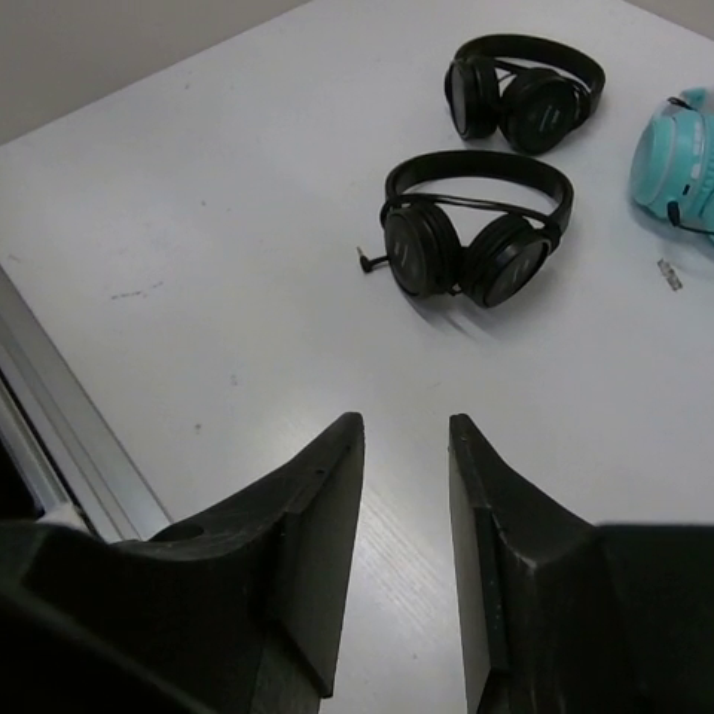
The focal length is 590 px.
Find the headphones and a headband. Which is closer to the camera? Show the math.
Headphones: pixel (543, 104), depth ≈ 49.5 cm
Headband: pixel (540, 51), depth ≈ 59.8 cm
Compare the depths: 49.5 < 59.8
Closer: headphones
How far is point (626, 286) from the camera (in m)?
0.447
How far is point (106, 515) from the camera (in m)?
0.365
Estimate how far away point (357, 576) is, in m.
0.338
